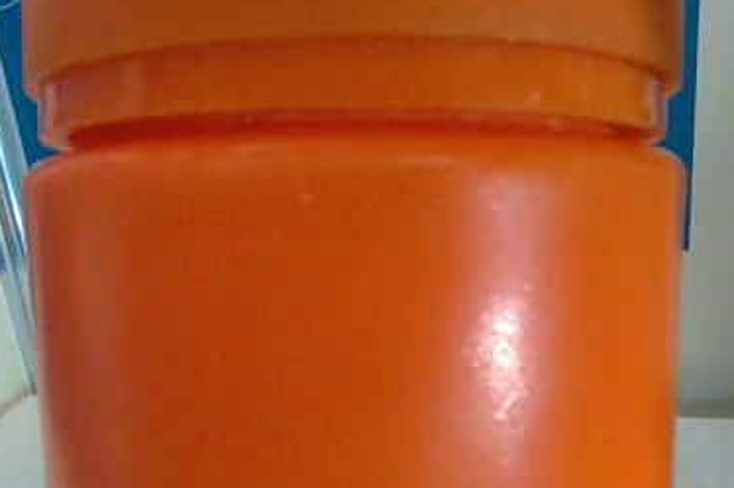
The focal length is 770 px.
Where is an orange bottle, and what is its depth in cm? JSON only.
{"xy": [352, 341], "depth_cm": 4.9}
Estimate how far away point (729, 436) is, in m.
0.590
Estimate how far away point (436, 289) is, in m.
0.049
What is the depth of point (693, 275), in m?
0.639
